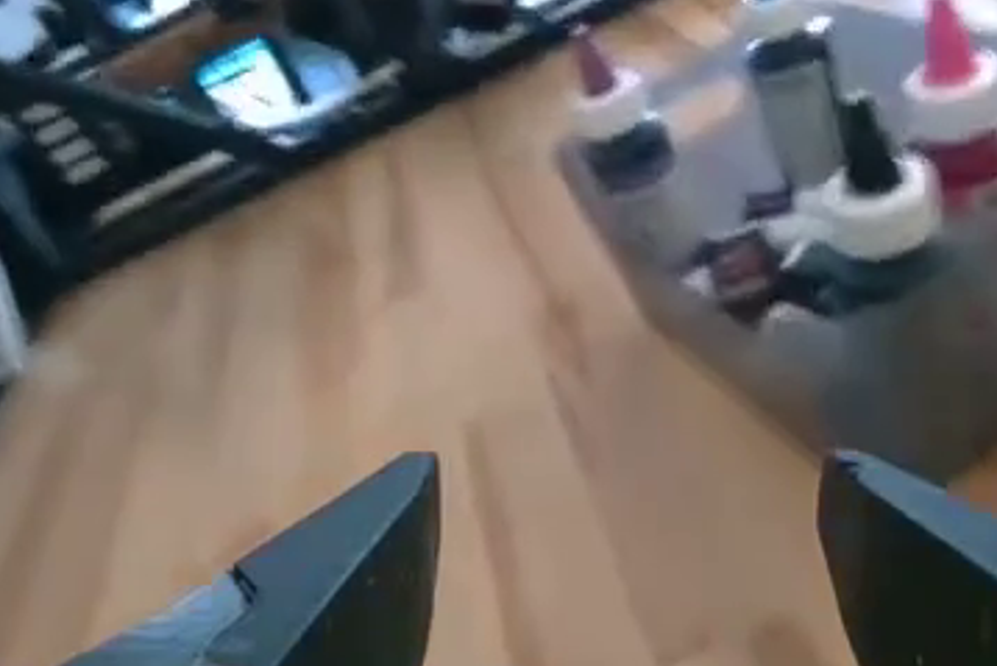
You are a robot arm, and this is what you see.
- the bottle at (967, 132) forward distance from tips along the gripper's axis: 0.172 metres
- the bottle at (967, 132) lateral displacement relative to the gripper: 0.106 metres to the right
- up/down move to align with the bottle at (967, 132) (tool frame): 0.023 metres up
